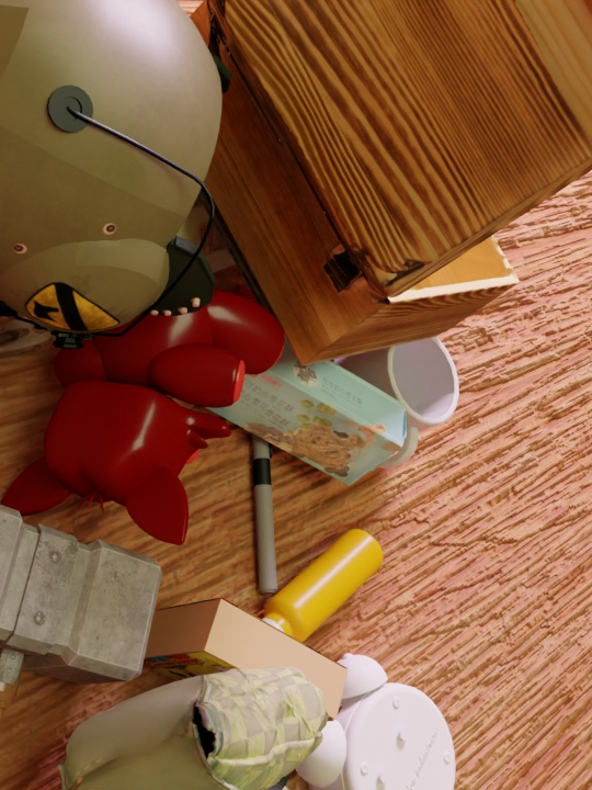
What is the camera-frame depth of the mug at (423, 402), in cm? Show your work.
Edge pixels: (352, 355), (400, 465)
Physical span across the line of sight: about 11.0 cm
Span in the image = sqrt((400 - 352)^2 + (465 - 355)^2) = 120 px
Focal length: about 1010 px
Distance = focal length * physical span / span in the image = 1010 * 11.0 / 120 = 92.6 cm
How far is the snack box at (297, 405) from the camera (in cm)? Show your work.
Edge pixels: (246, 375), (395, 455)
Physical span across the line of sight: about 14.1 cm
Span in the image = sqrt((395 - 246)^2 + (455 - 375)^2) = 169 px
Distance = focal length * physical span / span in the image = 1010 * 14.1 / 169 = 84.3 cm
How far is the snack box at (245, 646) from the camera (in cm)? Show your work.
Edge pixels: (149, 629), (345, 675)
Physical span across the line of sight: about 15.0 cm
Span in the image = sqrt((345 - 149)^2 + (675 - 629)^2) = 201 px
Distance = focal length * physical span / span in the image = 1010 * 15.0 / 201 = 75.4 cm
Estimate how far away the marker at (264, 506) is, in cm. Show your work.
Edge pixels: (260, 439), (267, 596)
Physical span across the line of sight: about 13.2 cm
Span in the image = sqrt((267 - 260)^2 + (596 - 439)^2) = 157 px
Distance = focal length * physical span / span in the image = 1010 * 13.2 / 157 = 84.9 cm
